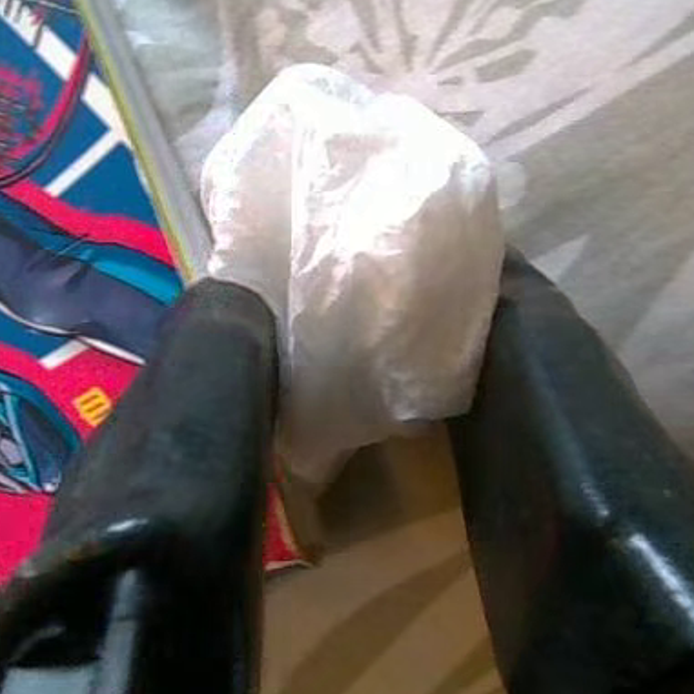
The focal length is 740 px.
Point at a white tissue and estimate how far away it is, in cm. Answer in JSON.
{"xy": [352, 212], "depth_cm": 8.0}
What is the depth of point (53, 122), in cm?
11.5
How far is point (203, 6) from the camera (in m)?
0.12
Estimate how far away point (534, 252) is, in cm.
9.1
